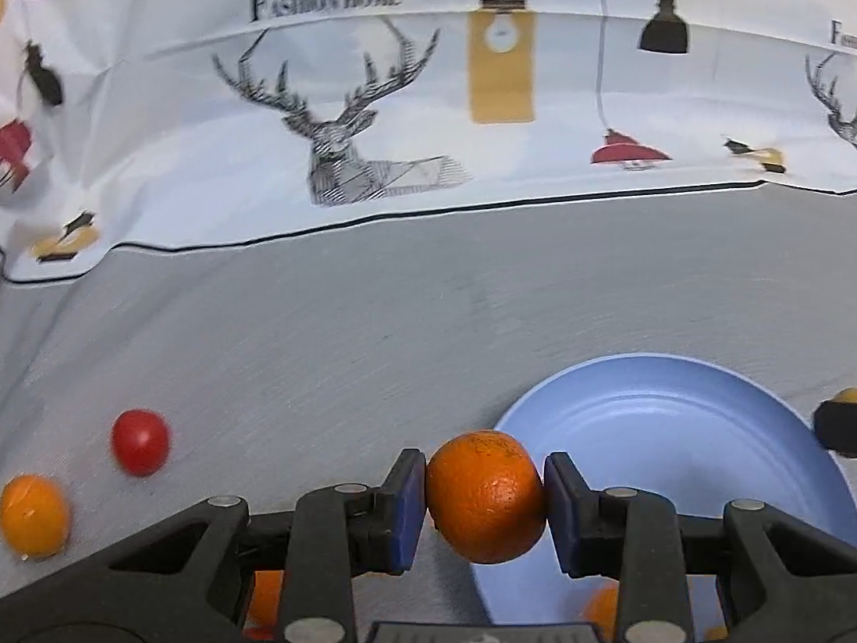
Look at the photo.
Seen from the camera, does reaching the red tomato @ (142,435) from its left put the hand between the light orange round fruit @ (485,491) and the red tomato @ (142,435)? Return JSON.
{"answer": "no"}
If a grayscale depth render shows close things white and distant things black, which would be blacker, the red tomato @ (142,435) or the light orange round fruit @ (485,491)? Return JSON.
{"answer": "the red tomato"}
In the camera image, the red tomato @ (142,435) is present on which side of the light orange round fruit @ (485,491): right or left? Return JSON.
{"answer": "left"}
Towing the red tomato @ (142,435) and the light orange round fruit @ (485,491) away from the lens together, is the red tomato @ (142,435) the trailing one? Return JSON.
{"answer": "no"}
